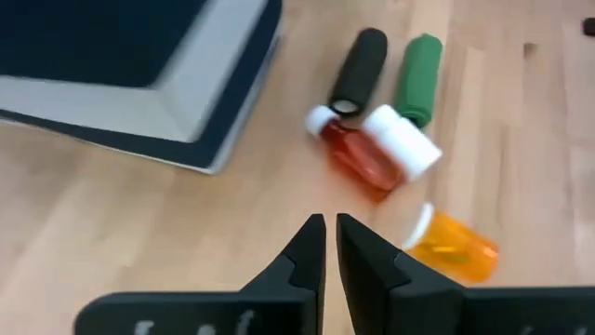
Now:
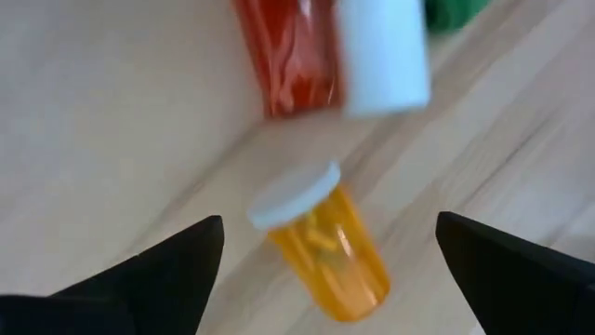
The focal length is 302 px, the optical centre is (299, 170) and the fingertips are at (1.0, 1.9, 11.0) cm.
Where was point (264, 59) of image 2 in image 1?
[358, 173]
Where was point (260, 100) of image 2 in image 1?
[365, 200]
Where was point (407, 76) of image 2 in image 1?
[426, 149]
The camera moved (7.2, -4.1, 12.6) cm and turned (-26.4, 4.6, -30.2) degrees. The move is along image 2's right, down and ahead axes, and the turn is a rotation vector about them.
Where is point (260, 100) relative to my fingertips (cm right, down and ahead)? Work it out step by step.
In image 1: (365, 200)
Lens distortion: small
With the camera's turn undone = (365, 200) rotated by (26.4, -4.6, 30.2) degrees = (355, 88)
Disparity in x = 355 − 260 = 95 px
Pixels from centre = 355 − 299 = 56 px
Depth = (focal length × move right − pixels from centre × move ahead) / disparity = (302 × 7.2 − 56 × 12.6) / 95 = (2174.4 − 705.6) / 95 = 1468.8 / 95 = 15.5 cm
Right of the camera = (x − centre x) × depth / focal length = (260 − 299) × 15.5 / 302 = -2.0 cm
Down from the camera = (y − centre y) × depth / focal length = (100 − 170) × 15.5 / 302 = -3.6 cm
From the fingertips = (right, down, depth) − fingertips = (-2.0, -3.6, 15.5) − (1.0, 1.9, 11.0) = (-3.0, -5.5, 4.5) cm
If I closed now, would that point be between the fingertips? no
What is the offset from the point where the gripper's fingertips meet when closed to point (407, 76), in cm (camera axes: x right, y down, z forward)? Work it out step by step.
In image 1: (426, 149)
Lens distortion: small
With the camera's turn undone = (426, 149) rotated by (26.4, -4.6, 30.2) degrees = (440, 74)
Disparity in x = 440 − 407 = 33 px
Pixels from centre = 440 − 299 = 141 px
Depth = (focal length × move right − pixels from centre × move ahead) / disparity = (302 × 7.2 − 141 × 12.6) / 33 = (2174.4 − 1776.6) / 33 = 397.8 / 33 = 12.1 cm
Right of the camera = (x − centre x) × depth / focal length = (407 − 299) × 12.1 / 302 = 4.3 cm
Down from the camera = (y − centre y) × depth / focal length = (76 − 170) × 12.1 / 302 = -3.8 cm
From the fingertips = (right, down, depth) − fingertips = (4.3, -3.8, 12.1) − (1.0, 1.9, 11.0) = (3.3, -5.7, 1.1) cm
If I closed now, would that point be between the fingertips? no
